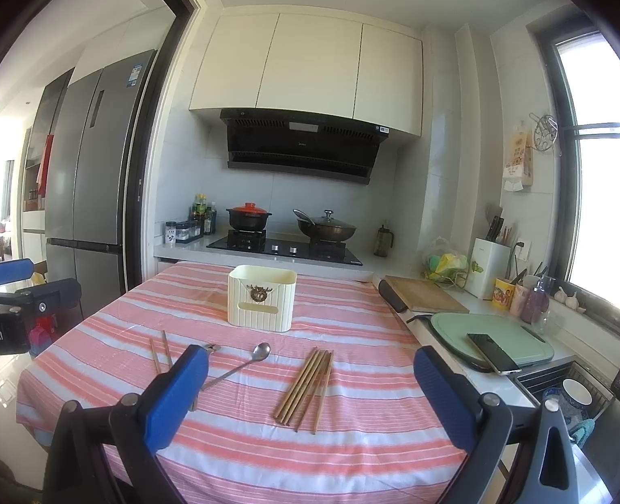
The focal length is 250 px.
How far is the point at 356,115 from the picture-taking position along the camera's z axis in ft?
3.71

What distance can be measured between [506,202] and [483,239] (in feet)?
0.72

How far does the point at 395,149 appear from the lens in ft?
4.98

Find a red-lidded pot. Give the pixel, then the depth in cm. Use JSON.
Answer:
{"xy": [248, 217], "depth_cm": 125.2}

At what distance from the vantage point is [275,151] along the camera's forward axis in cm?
137.7

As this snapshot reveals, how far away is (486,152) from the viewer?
2.931 feet

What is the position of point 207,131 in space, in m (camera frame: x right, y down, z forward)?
(-0.667, -0.806, 1.413)

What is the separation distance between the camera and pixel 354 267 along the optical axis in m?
1.11

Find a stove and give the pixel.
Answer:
(284, 247)

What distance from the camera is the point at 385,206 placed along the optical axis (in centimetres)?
159.1

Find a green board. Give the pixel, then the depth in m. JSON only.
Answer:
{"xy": [463, 325], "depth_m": 0.553}

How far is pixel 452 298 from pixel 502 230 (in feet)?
1.45

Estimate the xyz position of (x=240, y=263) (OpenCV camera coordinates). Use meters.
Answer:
(-0.298, 0.045, 1.038)

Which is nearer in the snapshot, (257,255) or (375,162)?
(257,255)

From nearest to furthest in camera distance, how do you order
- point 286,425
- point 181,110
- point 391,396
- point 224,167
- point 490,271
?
point 286,425
point 391,396
point 490,271
point 181,110
point 224,167

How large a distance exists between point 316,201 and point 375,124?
0.62 m

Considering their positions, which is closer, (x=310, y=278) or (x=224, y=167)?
(x=310, y=278)

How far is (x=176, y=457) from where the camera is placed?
0.20 metres

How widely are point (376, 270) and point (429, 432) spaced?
0.86 meters

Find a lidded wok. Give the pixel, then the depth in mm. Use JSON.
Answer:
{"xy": [325, 229], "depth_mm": 1217}

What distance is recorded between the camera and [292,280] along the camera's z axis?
643 millimetres

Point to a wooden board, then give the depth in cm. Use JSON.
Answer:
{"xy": [424, 298], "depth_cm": 73.4}
